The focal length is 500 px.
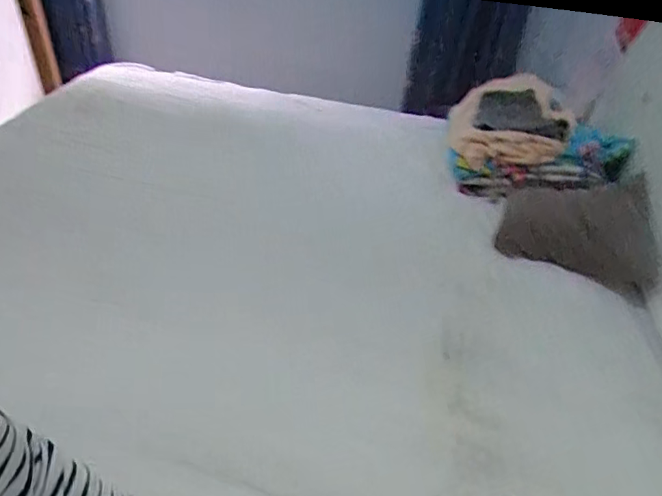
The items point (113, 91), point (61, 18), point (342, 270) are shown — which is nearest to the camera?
point (342, 270)

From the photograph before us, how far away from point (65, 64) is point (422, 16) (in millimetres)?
1612

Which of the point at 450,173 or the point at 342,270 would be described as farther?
the point at 342,270

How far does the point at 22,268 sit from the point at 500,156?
1522 mm

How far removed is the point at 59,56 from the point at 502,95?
200.5cm

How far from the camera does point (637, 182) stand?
1191mm

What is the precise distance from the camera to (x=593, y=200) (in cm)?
120.9

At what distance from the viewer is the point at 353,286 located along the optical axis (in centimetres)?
150.1

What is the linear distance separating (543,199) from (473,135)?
0.240m

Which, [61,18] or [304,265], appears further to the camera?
[61,18]

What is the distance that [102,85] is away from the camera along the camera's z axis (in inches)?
68.68

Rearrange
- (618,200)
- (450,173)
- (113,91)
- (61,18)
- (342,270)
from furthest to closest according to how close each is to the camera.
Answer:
(61,18), (113,91), (342,270), (450,173), (618,200)

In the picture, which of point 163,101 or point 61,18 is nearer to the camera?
point 163,101

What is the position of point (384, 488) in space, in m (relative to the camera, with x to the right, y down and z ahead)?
(0.088, 0.402, 0.826)

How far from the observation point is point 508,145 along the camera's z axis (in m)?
1.245

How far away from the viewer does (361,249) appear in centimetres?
142.9

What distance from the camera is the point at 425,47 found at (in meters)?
1.926

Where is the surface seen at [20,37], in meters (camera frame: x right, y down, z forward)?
(-1.319, -0.892, 2.100)

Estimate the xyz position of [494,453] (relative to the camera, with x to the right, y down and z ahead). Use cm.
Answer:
(28.3, 35.7, 85.7)

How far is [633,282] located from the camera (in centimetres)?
111.0

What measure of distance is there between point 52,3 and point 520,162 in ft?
7.173

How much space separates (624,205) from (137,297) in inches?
57.74

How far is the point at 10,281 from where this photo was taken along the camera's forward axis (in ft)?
5.288
